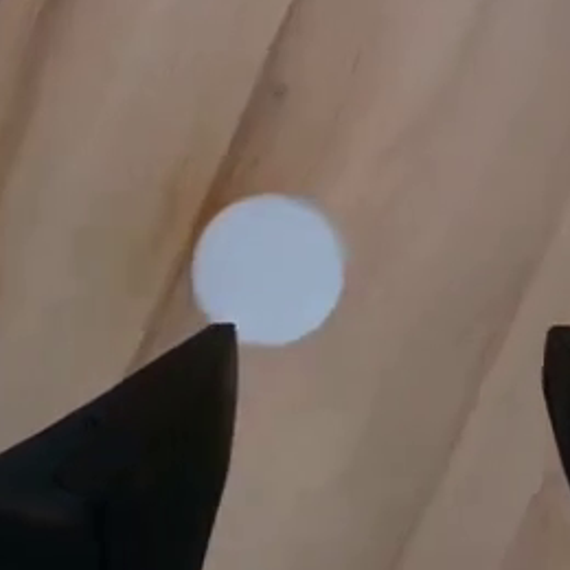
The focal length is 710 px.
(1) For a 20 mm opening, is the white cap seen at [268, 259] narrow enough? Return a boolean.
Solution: False
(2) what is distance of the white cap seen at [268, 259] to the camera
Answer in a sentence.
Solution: From the lens, the white cap seen at [268, 259] is about 208 mm away.
